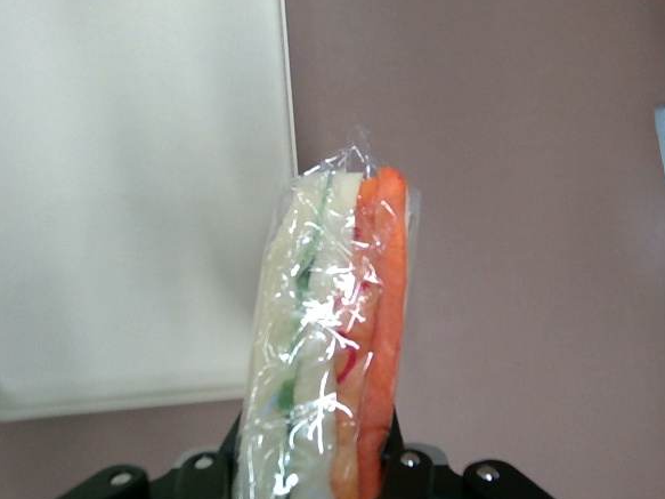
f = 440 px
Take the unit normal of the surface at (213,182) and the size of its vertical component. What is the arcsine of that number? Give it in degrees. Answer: Roughly 89°
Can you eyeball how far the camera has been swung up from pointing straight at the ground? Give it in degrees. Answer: Roughly 3°
